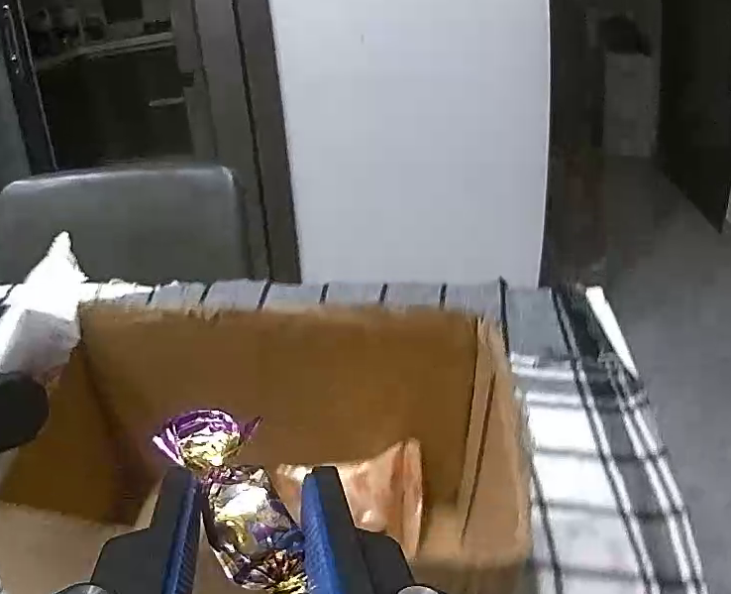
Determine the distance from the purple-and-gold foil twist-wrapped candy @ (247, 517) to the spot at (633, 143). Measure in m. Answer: Approximately 3.56 m.
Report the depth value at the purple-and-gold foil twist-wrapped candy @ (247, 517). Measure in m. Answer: Approximately 0.12 m.
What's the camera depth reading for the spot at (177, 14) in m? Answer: Approximately 1.45 m.
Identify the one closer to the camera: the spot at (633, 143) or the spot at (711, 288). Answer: The spot at (711, 288).
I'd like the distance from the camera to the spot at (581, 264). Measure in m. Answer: Approximately 1.76 m.
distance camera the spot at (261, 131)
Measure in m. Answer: Approximately 1.35 m.
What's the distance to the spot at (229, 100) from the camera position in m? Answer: Approximately 1.46 m.
